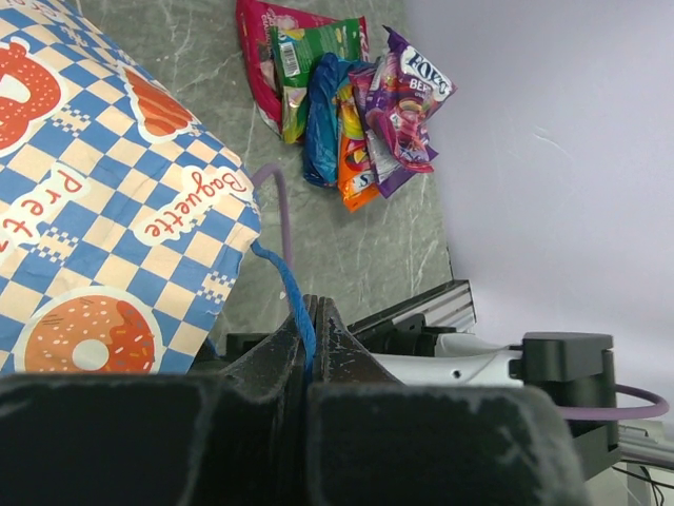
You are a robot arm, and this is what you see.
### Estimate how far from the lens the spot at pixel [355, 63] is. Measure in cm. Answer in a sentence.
The depth is 51.6 centimeters.

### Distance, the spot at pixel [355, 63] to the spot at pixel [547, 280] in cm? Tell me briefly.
Somewhere around 53.5 centimeters.

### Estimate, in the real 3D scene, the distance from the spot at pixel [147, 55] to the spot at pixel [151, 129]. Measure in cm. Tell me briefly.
Just about 33.2 centimeters.

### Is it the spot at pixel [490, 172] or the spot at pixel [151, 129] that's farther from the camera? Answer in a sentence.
It's the spot at pixel [490, 172].

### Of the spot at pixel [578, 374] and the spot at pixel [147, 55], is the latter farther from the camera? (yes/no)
yes

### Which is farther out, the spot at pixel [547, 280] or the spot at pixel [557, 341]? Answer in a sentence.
The spot at pixel [547, 280], it's more distant.

